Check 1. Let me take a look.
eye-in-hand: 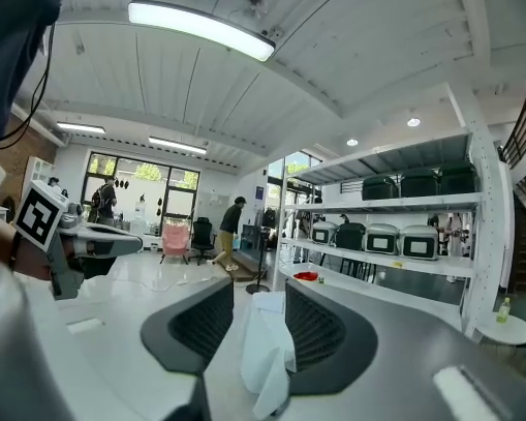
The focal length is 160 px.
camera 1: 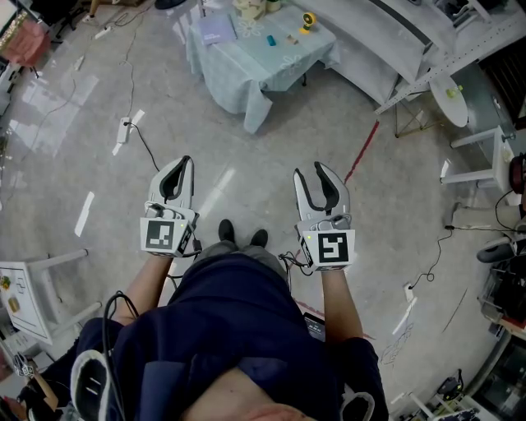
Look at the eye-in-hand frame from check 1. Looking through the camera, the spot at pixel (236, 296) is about 2.3m away.
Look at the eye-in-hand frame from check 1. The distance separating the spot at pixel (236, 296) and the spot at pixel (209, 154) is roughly 3.6m.
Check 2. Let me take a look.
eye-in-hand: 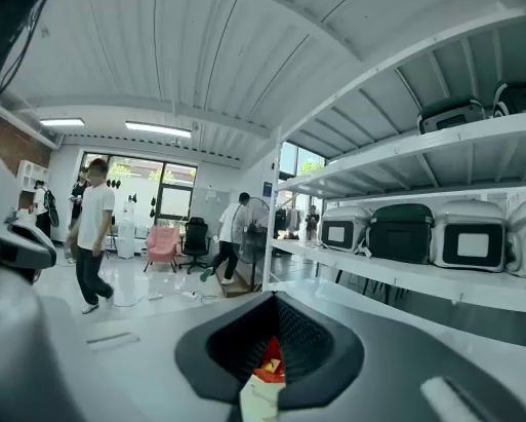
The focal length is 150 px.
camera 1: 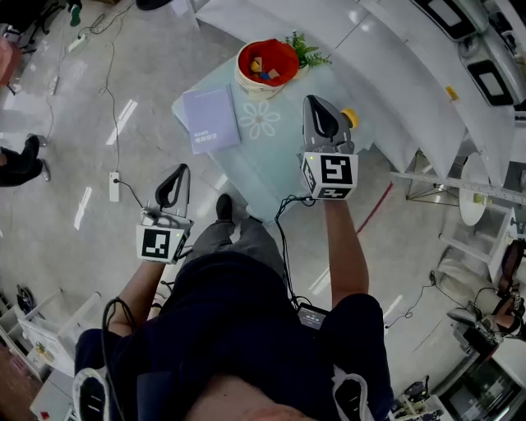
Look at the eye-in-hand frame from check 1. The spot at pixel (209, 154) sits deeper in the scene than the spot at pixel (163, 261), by 0.8m.
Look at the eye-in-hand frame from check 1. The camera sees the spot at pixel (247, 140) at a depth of 3.1m.
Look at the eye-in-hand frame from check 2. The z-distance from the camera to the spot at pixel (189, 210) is 4.2m.
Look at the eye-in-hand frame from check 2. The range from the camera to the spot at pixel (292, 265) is 3.6m.
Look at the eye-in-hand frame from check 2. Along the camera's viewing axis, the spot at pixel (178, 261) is 3.2m out.
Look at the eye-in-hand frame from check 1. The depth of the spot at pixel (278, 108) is 2.1m.
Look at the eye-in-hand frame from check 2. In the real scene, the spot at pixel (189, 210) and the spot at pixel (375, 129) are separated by 4.4m, point to point.
